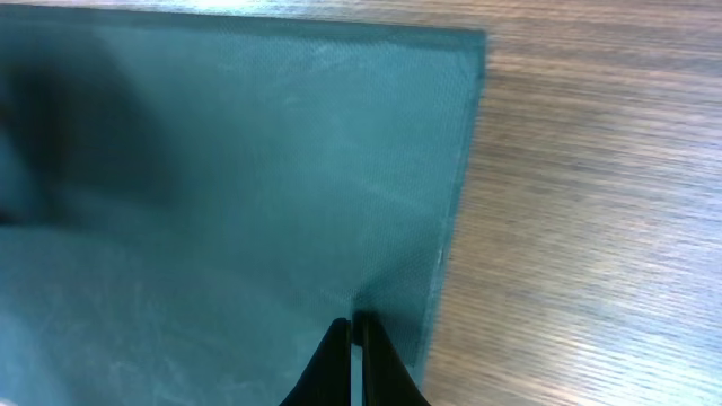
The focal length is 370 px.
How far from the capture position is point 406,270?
178mm

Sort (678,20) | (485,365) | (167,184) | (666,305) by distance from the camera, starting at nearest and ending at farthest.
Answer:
(678,20) → (666,305) → (485,365) → (167,184)

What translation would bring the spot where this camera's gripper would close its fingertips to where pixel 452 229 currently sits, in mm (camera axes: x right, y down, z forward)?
(43, -22, 70)

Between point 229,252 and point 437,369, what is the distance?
0.13 m

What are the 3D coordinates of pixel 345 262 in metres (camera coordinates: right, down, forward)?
(-0.006, 0.031, 0.186)

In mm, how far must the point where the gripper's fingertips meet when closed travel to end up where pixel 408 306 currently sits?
92

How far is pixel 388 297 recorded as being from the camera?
0.18m

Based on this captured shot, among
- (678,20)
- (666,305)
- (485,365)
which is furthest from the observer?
(485,365)

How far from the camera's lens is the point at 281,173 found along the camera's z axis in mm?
185

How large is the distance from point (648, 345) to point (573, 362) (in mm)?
30

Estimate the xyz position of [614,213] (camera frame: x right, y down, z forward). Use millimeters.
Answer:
(101, 5, 143)

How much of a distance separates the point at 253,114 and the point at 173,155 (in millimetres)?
58

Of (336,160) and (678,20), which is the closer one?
(678,20)

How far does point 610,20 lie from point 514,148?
53 millimetres

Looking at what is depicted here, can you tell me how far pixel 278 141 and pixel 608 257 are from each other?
15.4 cm

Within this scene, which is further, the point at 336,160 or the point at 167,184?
the point at 167,184

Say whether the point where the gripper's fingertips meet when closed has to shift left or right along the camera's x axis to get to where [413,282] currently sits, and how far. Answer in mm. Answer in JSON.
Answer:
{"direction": "right", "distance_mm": 27}

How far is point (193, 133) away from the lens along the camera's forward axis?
194mm

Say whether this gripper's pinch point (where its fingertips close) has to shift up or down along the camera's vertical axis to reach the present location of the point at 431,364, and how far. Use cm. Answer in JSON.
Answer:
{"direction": "down", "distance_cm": 4.9}

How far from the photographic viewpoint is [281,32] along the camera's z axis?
16.5 centimetres

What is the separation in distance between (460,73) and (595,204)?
0.07 m

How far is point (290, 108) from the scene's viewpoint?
6.82 inches

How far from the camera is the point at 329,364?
68 mm

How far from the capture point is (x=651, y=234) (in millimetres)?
140

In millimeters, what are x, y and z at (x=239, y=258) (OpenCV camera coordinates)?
(-67, 32, 207)

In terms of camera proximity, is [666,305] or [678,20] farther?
[666,305]

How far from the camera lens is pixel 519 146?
147 mm
